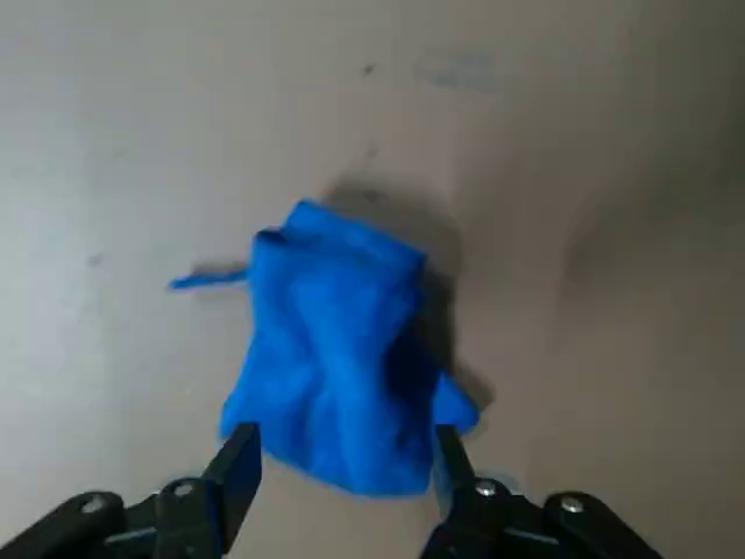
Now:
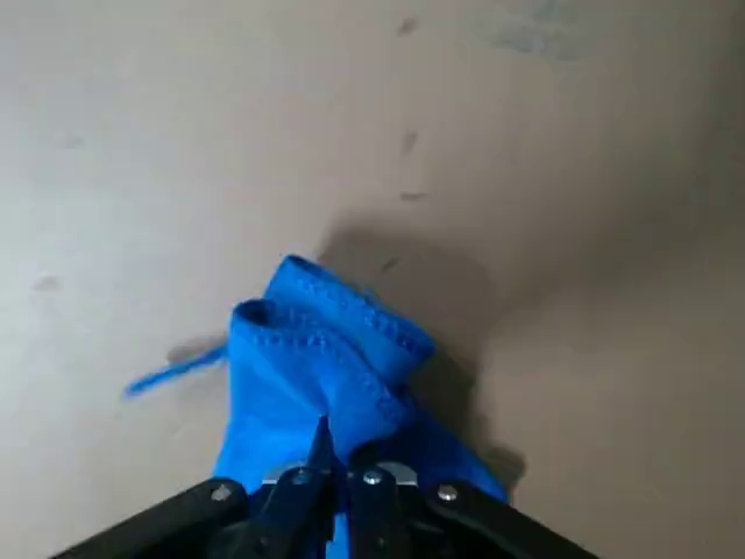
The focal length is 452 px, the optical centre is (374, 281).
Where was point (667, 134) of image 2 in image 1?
[559, 149]
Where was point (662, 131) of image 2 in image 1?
[555, 146]
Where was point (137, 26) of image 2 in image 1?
[153, 71]
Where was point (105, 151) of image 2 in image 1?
[125, 165]
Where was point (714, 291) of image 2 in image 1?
[609, 274]
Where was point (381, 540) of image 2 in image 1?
on the gripper
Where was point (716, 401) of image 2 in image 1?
[621, 366]
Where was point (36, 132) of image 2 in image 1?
[74, 150]
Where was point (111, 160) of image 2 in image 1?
[130, 171]
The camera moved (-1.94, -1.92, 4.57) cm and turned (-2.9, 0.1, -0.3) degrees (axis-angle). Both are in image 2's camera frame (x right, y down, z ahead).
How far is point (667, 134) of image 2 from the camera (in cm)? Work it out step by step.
Match in image 1: (559, 149)
Lens distortion: small
With the camera's turn undone = (559, 149) rotated by (2.9, -0.1, 0.3) degrees = (562, 125)
Parallax in x = 562 - 667 = -105 px
Pixels from centre = 562 - 374 = 188 px
Depth = (focal length * move right - pixels from centre * move ahead) / parallax = (452 * (-1.94) - 188 * 4.57) / (-105) = (-876.88 - 859.16) / (-105) = -1736.04 / (-105) = 16.5 cm
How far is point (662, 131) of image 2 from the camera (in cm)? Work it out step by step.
Match in image 1: (555, 146)
Lens distortion: small
With the camera's turn undone = (555, 146) rotated by (2.9, -0.1, 0.3) degrees = (558, 122)
Parallax in x = 558 - 662 = -104 px
Pixels from centre = 558 - 374 = 184 px
Depth = (focal length * move right - pixels from centre * move ahead) / parallax = (452 * (-1.94) - 184 * 4.57) / (-104) = (-876.88 - 840.88) / (-104) = -1717.76 / (-104) = 16.5 cm
